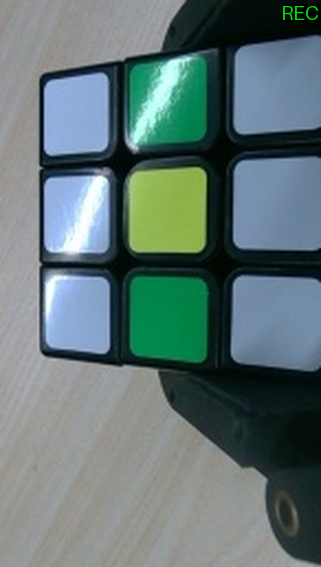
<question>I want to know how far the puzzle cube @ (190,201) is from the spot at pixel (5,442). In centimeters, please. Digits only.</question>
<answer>13.6</answer>
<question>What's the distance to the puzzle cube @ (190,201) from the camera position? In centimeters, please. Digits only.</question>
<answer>7.3</answer>
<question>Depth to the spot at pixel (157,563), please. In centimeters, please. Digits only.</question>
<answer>15.2</answer>
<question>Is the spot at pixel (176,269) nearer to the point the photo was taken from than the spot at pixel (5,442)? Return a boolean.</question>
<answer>true</answer>
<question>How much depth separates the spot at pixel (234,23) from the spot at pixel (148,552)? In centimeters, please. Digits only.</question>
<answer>8.4</answer>
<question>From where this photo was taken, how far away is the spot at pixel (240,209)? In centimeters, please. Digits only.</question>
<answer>7.1</answer>
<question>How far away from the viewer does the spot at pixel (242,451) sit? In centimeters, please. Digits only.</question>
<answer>6.4</answer>
